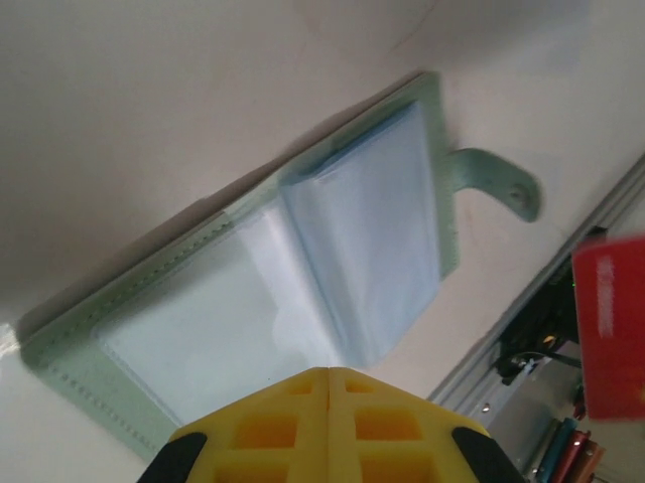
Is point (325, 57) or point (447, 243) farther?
point (447, 243)

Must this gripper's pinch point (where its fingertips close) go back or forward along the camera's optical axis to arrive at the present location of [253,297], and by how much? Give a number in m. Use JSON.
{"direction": "forward", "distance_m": 0.039}

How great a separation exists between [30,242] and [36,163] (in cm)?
1.7

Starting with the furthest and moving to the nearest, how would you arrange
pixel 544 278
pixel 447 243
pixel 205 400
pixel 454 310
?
pixel 544 278, pixel 454 310, pixel 447 243, pixel 205 400

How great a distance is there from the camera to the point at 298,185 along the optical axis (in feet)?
0.398

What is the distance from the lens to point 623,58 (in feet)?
0.966

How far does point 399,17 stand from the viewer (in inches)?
5.27

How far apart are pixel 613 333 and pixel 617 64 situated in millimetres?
291

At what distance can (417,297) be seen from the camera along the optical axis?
187mm

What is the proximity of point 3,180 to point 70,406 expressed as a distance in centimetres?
6.0

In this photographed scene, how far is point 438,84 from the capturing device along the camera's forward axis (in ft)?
0.521

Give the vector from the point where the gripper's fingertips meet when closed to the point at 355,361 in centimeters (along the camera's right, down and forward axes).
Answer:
(1.3, 1.8, 8.0)

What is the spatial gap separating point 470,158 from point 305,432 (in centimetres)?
15.4

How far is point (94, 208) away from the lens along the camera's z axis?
0.091m

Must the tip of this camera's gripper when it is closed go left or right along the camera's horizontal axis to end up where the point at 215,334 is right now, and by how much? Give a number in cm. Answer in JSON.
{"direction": "left", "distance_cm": 3.6}

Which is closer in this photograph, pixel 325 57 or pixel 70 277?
pixel 70 277

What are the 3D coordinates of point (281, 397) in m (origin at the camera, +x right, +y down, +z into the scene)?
(-0.008, 0.030, 0.075)

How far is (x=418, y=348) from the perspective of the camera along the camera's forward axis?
8.97 inches

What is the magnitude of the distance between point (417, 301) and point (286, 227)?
88mm

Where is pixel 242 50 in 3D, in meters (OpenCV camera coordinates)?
(-0.021, -0.049, 0.102)

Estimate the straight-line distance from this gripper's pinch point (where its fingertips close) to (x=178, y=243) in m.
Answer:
0.055

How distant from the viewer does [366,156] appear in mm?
134

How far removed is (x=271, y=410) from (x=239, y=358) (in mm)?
69

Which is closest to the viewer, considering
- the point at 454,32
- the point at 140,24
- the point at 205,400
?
the point at 140,24

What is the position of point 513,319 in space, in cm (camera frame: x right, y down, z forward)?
(15.9, 6.6, 32.9)

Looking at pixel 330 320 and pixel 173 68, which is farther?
pixel 330 320

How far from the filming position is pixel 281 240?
0.429 feet
